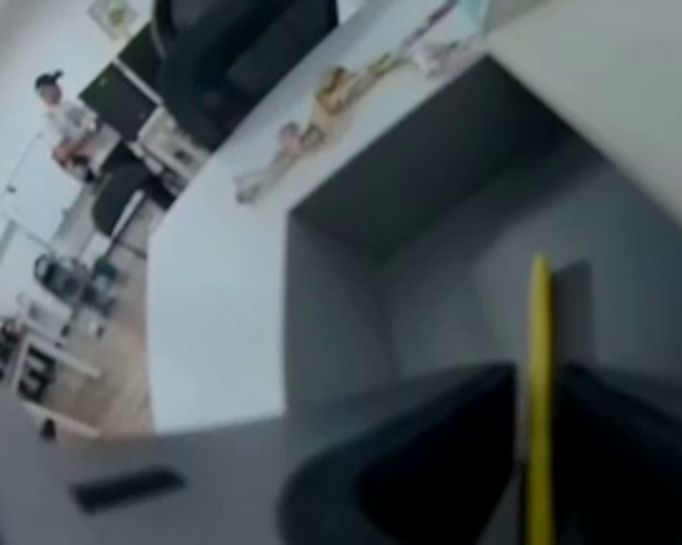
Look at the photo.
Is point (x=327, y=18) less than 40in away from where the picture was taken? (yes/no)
yes
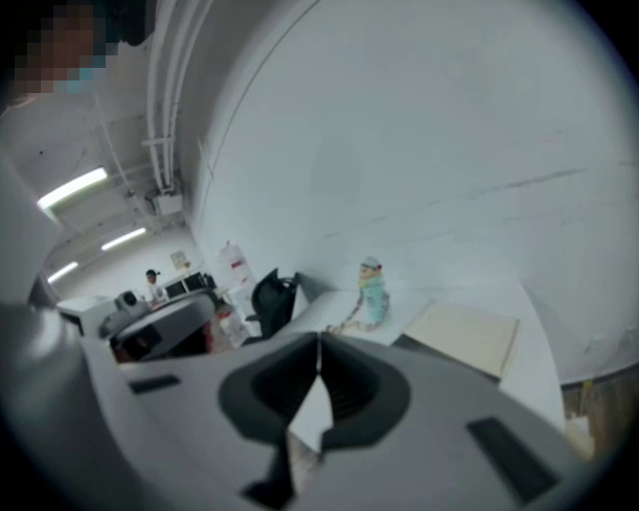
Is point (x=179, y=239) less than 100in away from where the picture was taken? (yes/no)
no
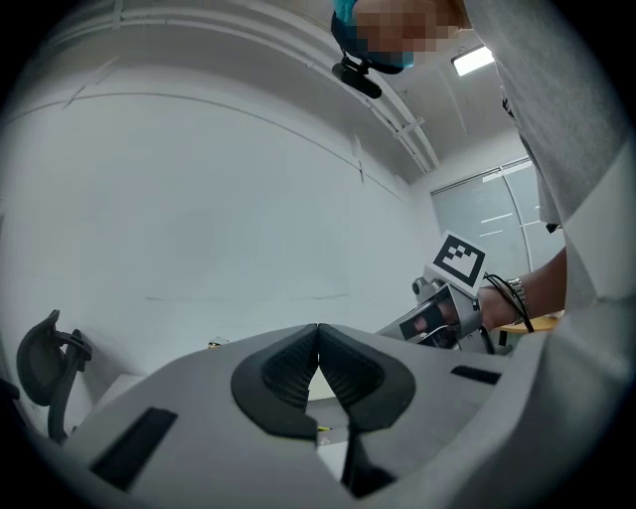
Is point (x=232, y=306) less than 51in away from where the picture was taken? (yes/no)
yes
